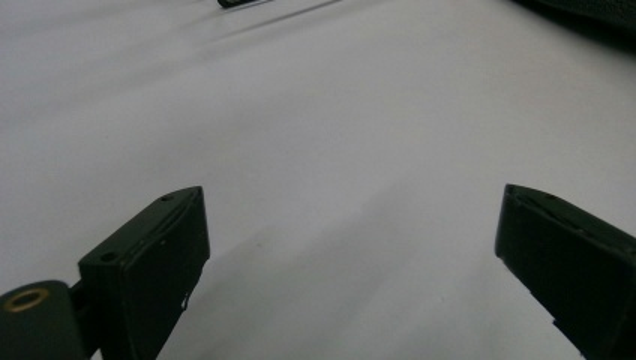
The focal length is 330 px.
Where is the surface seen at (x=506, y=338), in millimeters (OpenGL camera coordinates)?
(70, -59, -120)

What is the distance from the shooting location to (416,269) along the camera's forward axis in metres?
0.130

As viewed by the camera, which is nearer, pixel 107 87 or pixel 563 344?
pixel 563 344

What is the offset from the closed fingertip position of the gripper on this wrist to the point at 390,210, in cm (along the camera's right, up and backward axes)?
(2.2, -0.6, -2.9)

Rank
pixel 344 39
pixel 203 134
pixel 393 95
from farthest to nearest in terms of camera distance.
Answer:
pixel 344 39 > pixel 393 95 > pixel 203 134

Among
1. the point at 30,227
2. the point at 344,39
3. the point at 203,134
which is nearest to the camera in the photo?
the point at 30,227

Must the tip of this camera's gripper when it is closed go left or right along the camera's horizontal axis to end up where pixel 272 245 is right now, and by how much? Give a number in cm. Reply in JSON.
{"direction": "left", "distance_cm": 2.8}

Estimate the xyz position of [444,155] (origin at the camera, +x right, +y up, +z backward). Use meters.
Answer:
(0.064, 0.013, -0.164)

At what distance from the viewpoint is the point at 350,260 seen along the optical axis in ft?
0.421

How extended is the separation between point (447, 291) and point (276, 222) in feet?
0.238

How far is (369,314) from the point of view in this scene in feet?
0.388

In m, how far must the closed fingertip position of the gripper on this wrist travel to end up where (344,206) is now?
0.028

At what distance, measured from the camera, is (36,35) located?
6.71 inches

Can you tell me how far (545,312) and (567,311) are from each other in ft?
0.229

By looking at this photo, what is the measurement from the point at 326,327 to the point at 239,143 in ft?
0.288

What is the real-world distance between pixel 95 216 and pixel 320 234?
87mm

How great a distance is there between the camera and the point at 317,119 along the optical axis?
0.166 meters

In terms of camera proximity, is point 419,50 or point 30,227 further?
point 419,50

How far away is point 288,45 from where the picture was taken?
0.637ft

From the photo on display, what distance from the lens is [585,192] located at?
0.163 meters

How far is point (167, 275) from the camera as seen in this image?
7.0 cm

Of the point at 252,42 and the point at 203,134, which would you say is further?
the point at 252,42

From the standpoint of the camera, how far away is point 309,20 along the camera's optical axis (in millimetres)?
211

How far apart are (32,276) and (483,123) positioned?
8.36 inches

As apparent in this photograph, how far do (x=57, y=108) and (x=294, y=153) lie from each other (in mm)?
110

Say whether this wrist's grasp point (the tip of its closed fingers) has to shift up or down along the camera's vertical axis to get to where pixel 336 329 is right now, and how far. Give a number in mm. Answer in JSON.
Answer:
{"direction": "down", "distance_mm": 45}

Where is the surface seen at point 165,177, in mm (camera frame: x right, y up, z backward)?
(-64, 1, -137)
